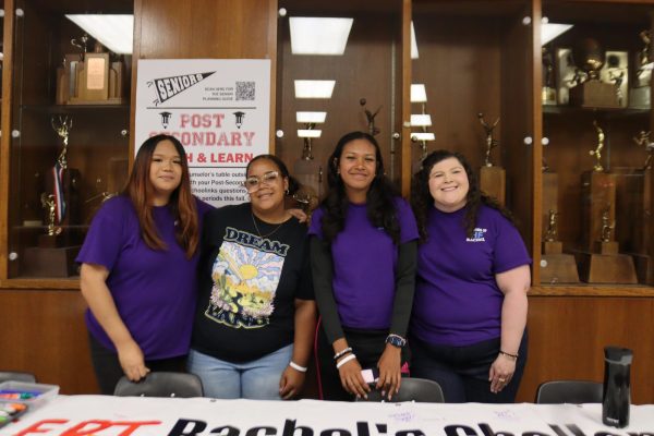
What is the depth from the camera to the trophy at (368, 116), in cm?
291.4
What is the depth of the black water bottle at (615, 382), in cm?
131.2
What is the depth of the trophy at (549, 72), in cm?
268.0
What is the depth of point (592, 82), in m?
2.71
